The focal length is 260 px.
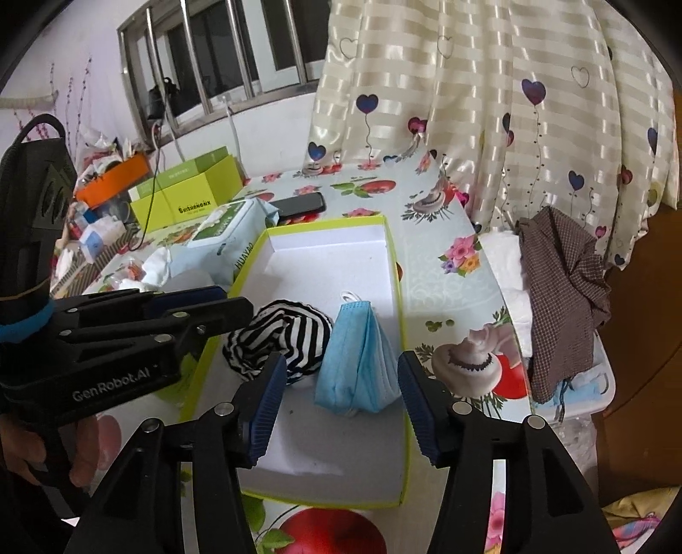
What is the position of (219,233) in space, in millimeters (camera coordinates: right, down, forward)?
(-137, -63, 270)

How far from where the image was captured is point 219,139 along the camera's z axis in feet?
1.85

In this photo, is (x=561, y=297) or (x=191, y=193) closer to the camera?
(x=561, y=297)

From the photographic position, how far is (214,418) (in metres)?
0.07

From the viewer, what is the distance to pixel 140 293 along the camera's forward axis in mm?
133

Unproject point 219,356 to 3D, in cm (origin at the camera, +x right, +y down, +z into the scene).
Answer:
(-10.4, 5.7, 20.3)

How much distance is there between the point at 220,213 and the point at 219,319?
0.770ft

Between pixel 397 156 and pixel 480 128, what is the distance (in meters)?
0.21

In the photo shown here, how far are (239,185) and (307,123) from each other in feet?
0.74

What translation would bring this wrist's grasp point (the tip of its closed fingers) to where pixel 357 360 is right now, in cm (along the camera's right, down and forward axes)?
(1.0, 0.8, 3.3)

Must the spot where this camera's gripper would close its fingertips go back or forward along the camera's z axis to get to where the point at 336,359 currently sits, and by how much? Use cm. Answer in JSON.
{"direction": "forward", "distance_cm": 3.6}

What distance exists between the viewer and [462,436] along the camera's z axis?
0.204 feet

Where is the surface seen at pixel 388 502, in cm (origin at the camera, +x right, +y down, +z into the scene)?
(2.5, 10.9, 10.1)

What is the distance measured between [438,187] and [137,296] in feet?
1.25

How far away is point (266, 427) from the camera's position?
7.9 centimetres

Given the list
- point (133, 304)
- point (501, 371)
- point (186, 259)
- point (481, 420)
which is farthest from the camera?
point (186, 259)

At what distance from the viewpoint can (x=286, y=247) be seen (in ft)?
1.09

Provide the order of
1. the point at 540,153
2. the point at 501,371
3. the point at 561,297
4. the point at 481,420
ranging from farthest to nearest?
the point at 540,153 → the point at 561,297 → the point at 501,371 → the point at 481,420

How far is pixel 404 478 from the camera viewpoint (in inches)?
4.40

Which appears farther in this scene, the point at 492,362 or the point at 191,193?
the point at 191,193

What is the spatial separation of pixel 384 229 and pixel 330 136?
0.34 m

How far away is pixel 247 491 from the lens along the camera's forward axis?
116 millimetres

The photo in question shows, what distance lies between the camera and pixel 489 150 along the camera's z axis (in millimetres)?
413

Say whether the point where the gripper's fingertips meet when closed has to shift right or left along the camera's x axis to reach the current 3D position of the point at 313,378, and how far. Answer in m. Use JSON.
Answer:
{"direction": "left", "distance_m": 0.022}

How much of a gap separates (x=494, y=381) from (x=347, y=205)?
1.126 feet

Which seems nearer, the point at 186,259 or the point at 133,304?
the point at 133,304

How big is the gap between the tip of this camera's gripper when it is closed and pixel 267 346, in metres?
0.08
